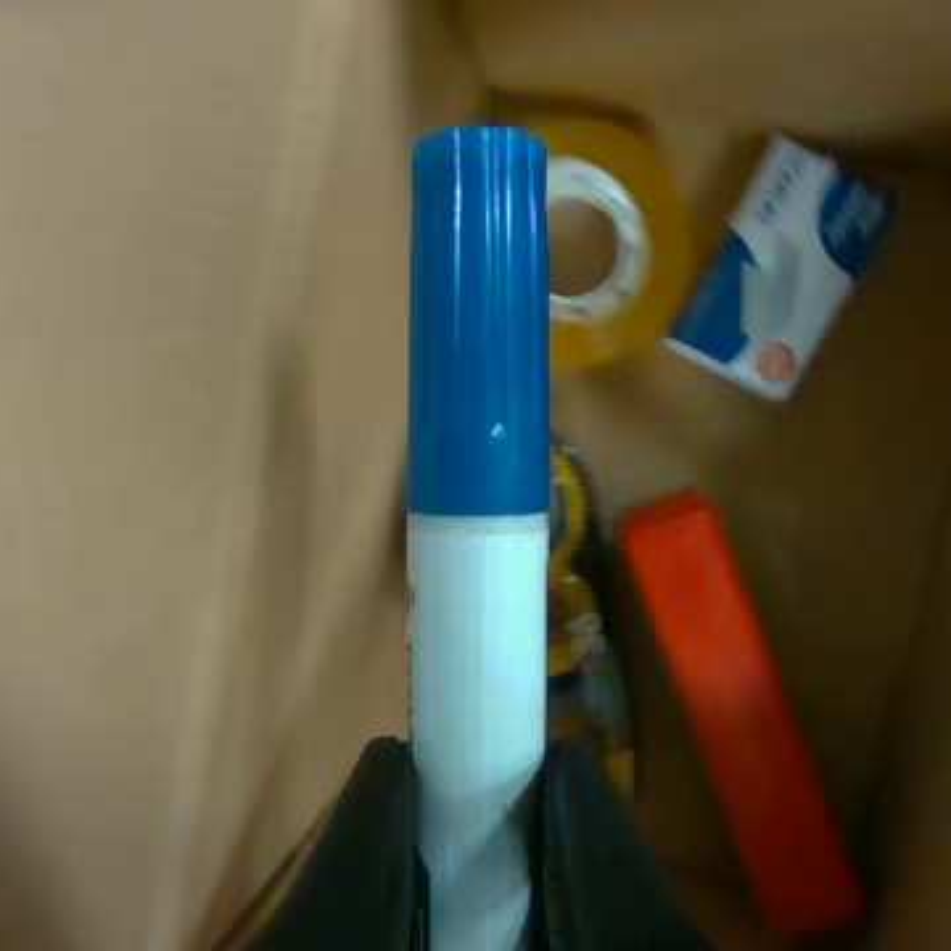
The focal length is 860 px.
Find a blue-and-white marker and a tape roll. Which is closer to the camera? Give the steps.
Blue-and-white marker: pixel (476, 223), depth ≈ 8.6 cm
Tape roll: pixel (611, 320), depth ≈ 20.1 cm
Compare the depths: 8.6 < 20.1
Closer to the camera: blue-and-white marker
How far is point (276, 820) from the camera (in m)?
0.17
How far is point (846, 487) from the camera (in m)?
0.21
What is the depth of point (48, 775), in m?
0.14
